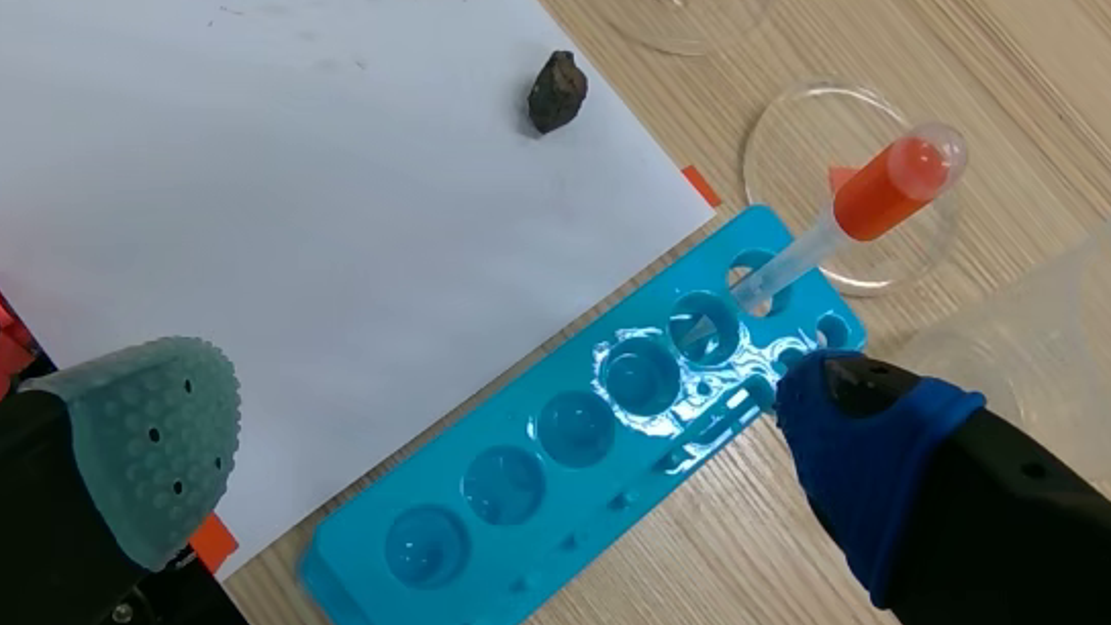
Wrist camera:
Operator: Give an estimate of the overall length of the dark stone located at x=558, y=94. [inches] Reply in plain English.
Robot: It's about 1.1 in long.
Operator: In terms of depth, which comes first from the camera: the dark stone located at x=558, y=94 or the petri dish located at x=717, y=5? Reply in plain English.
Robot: the dark stone
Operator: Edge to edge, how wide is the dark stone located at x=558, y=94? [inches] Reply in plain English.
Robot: Around 0.7 in across.
